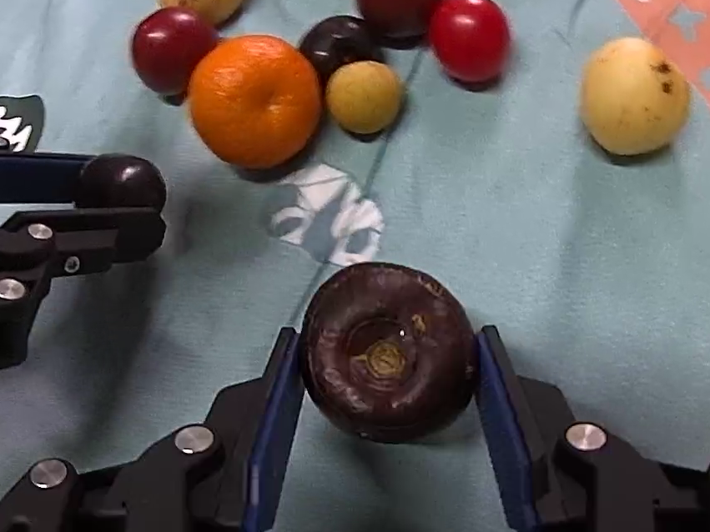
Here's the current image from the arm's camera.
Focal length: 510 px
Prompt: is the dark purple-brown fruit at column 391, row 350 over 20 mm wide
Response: yes

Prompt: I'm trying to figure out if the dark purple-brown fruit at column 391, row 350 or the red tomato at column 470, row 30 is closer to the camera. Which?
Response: The dark purple-brown fruit, I think.

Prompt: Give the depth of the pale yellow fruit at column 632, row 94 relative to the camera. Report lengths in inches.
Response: Maybe 5 in.

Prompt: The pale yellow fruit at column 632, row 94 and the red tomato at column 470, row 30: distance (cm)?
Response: Roughly 6 cm in a straight line.

